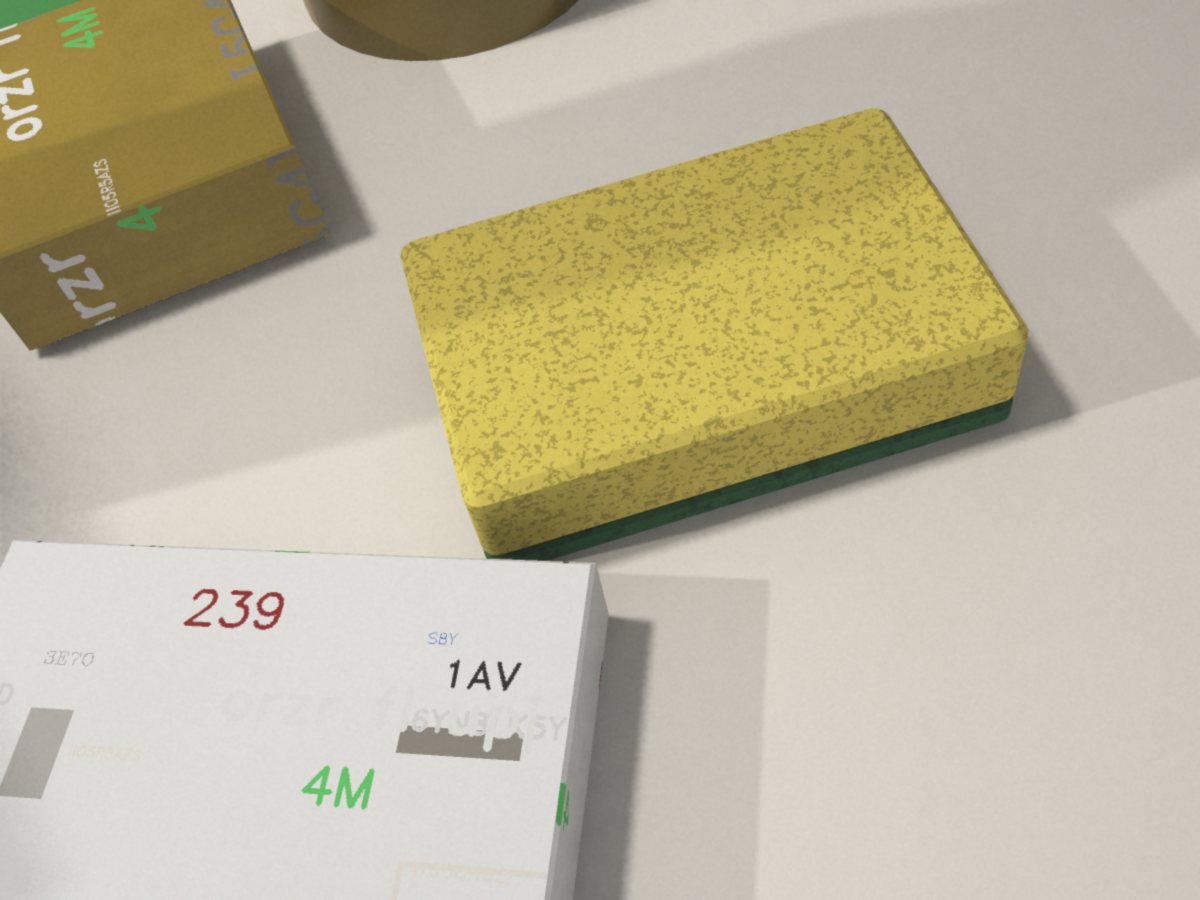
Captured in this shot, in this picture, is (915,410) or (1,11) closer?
(915,410)

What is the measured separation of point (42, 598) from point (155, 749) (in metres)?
0.042

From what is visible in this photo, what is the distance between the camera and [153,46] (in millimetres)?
311

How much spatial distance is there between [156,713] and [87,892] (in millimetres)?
30

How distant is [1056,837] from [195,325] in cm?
21.4

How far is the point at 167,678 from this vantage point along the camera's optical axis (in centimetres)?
22.0

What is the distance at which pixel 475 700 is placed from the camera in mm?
210

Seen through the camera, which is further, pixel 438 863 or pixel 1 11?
pixel 1 11

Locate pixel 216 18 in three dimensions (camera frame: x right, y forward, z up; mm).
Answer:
(-96, 315, 108)

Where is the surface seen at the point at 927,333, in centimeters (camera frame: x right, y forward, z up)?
(6.1, 23.5, 2.2)

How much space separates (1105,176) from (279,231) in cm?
19.2

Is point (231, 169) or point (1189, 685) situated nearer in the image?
point (1189, 685)

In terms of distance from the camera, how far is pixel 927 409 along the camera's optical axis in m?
0.242

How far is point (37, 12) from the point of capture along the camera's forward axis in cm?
37.8

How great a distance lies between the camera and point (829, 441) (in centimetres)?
24.1

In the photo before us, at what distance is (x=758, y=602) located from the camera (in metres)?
0.237

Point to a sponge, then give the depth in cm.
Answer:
(707, 336), 24.1 cm

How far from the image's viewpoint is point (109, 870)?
201 mm
